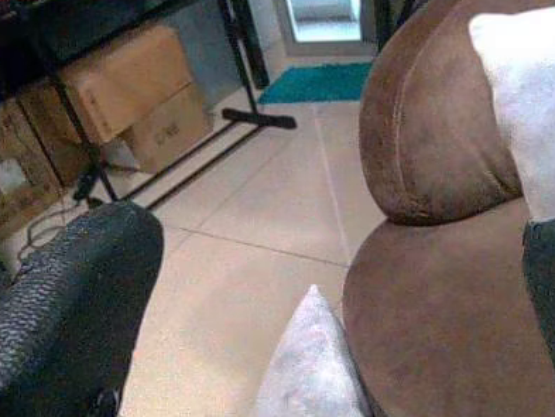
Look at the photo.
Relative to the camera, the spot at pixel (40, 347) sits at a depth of 65 mm.
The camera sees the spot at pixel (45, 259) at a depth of 75 mm.
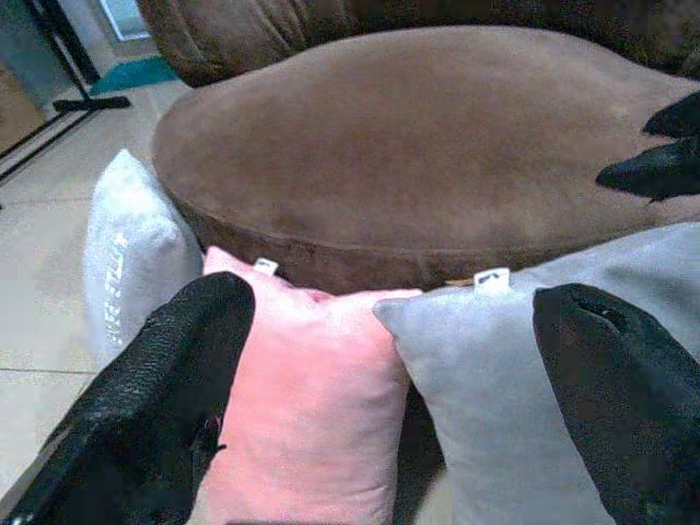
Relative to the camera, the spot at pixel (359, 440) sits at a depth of 426 mm.
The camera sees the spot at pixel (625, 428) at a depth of 72 mm.
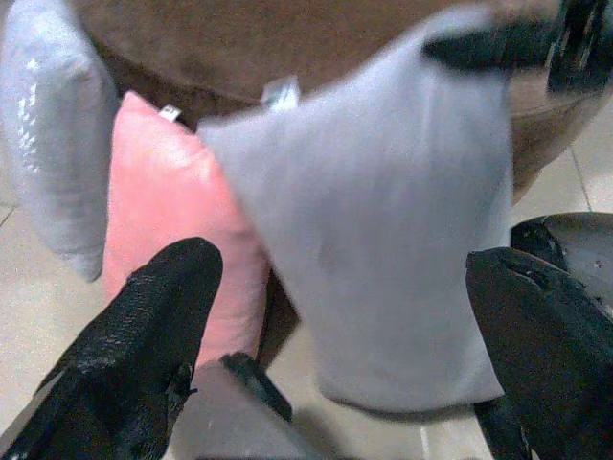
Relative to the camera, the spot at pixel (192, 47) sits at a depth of 393 mm.
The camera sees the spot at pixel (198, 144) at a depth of 411 mm.
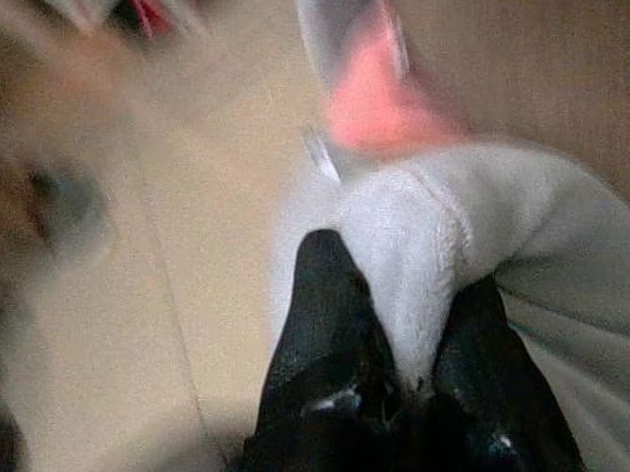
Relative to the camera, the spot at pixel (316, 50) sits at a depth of 537 mm.
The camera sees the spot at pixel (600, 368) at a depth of 96 mm.
